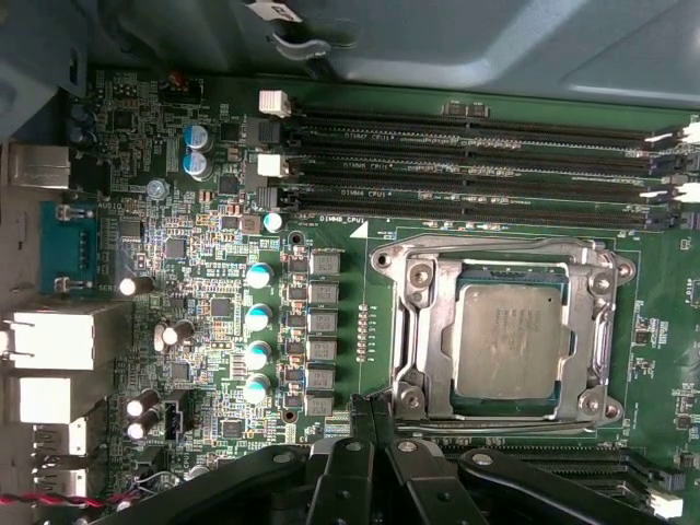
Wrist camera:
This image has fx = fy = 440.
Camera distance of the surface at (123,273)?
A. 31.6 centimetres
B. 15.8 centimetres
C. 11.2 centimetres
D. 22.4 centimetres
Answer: B
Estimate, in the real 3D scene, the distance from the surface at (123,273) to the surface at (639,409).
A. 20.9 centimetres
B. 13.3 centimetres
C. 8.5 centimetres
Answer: A
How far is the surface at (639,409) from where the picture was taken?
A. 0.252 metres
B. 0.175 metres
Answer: B
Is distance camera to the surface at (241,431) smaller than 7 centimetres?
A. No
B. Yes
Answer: A
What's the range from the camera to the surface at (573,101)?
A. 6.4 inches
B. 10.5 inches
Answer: A
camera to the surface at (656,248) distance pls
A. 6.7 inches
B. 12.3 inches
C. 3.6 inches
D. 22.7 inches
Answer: A
